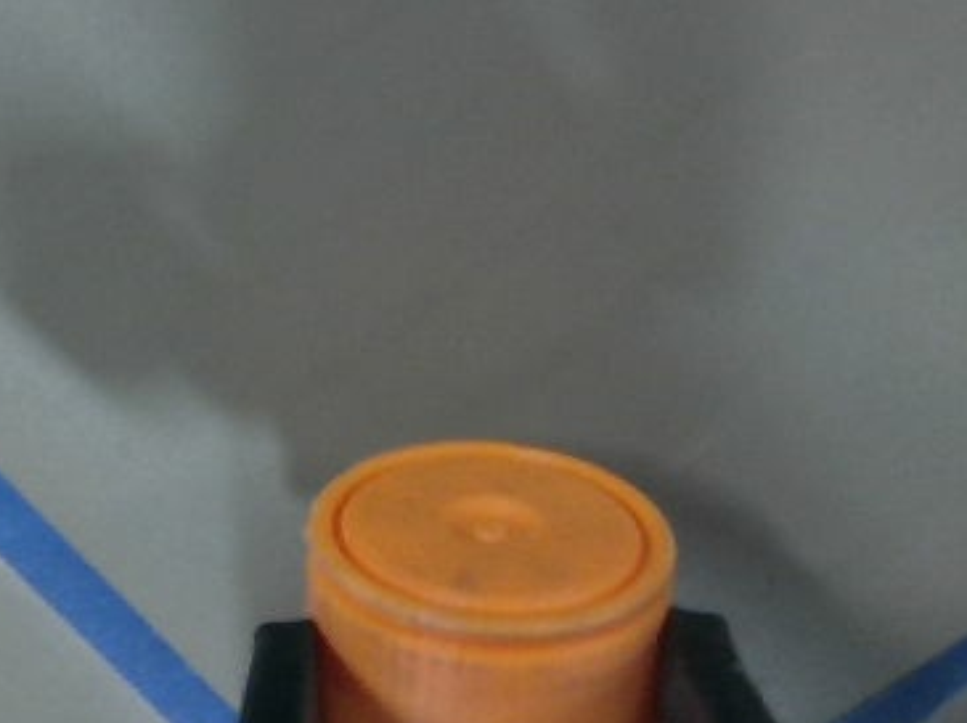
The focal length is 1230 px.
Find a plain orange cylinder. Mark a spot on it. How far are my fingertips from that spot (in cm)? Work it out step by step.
Where the fingertips would meet: pixel (483, 691), depth ≈ 16.0 cm
Plain orange cylinder: pixel (491, 578), depth ≈ 14.5 cm
Ahead = object depth - fingertip depth = 14.5 - 16.0 = -1.5 cm
Right of the fingertips ≈ 0.0 cm
Down from the fingertips ≈ -1.9 cm
Straight-line distance = sqrt(ahead^2 + right^2 + down^2) = sqrt((-1.5)^2 + 0.0^2 + (-1.9)^2) = 2.4 cm
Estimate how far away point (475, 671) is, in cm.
13.9
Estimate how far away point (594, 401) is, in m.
0.19
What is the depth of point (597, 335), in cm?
19.1
